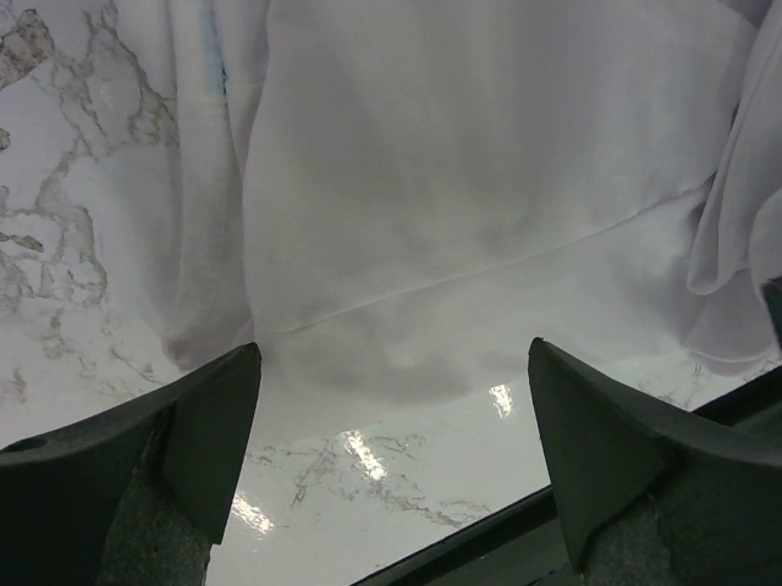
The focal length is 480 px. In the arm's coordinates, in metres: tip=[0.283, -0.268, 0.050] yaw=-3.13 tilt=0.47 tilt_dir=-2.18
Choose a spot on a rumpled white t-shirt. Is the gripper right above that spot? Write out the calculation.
Rumpled white t-shirt: pixel (429, 159)
Going straight down, the gripper lands at: (368, 304)
Error right in the picture: about 0.025 m
Error up in the picture: about 0.050 m
Picture right, in the arm's axes = (cos(yaw), sin(yaw)) = (cos(-3.13), sin(-3.13)) = (-1.000, -0.012)
Picture up, in the arm's axes = (-sin(yaw), cos(yaw)) = (0.012, -1.000)
Move = error right * picture right + error up * picture up = 0.025 * (-1.000, -0.012) + 0.050 * (0.012, -1.000) = (-0.024, -0.050) m
New position = tip + move = (0.283, -0.268) + (-0.024, -0.050) = (0.259, -0.318) m
Length of the move = sqrt((-0.024)^2 + (-0.050)^2) = 0.055 m
Lined up (within 0.02 m)? 0.055 >= 0.02, so no
